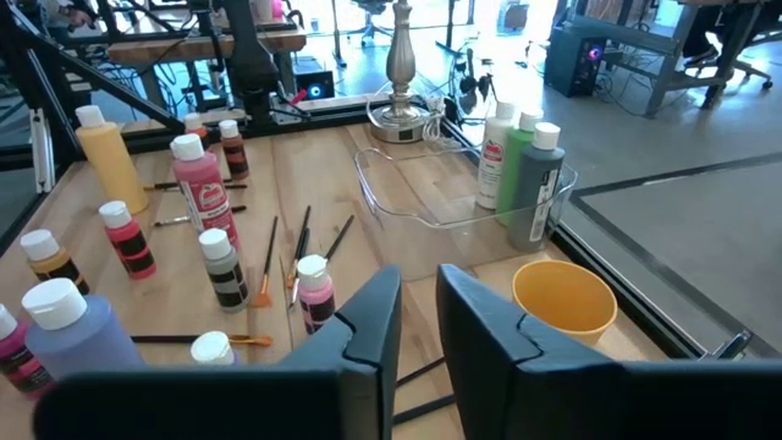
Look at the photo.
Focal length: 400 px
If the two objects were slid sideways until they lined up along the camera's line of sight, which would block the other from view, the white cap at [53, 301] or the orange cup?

the white cap

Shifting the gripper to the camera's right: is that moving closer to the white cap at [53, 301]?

no

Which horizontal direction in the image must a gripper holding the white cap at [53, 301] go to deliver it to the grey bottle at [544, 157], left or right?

right

